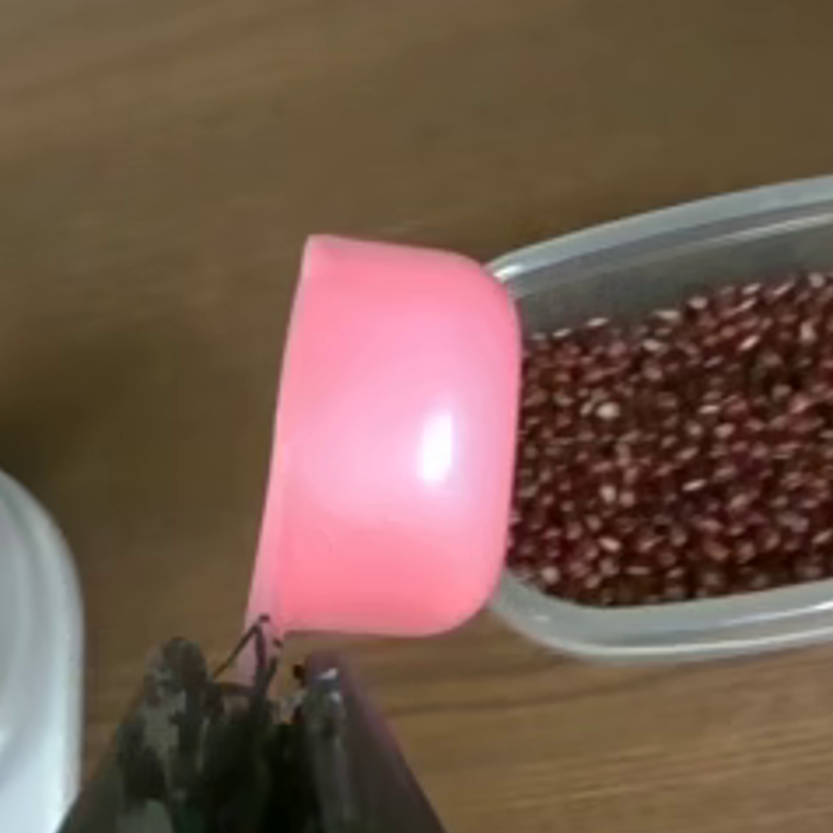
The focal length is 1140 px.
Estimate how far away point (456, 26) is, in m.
0.481
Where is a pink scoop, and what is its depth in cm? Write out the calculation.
Position in the image: (397, 400)
Endpoints: (369, 630), (423, 249)
Span in pixels = sqrt((423 - 369)**2 + (630 - 249)**2) = 385 px
True span ~ 3.6 cm
Distance from the camera = focal length * true span / span in pixels = 1140 * 3.6 / 385 = 10.7 cm
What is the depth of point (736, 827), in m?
0.301
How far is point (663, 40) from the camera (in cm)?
44.8
